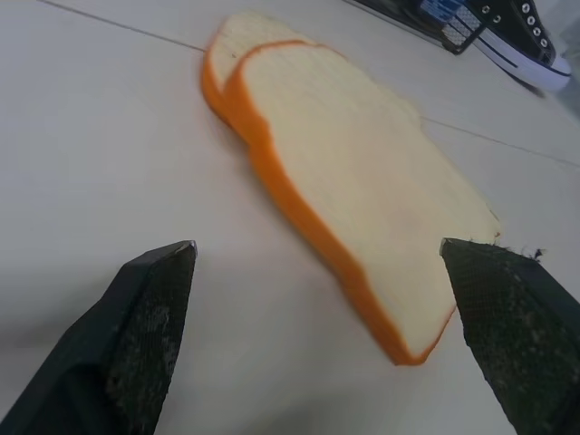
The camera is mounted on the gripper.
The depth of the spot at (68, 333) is 6 cm.
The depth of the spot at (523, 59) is 48 cm.
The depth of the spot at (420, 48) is 36 cm.
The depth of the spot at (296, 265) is 14 cm.
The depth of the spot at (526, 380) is 7 cm.
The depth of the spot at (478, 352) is 8 cm.
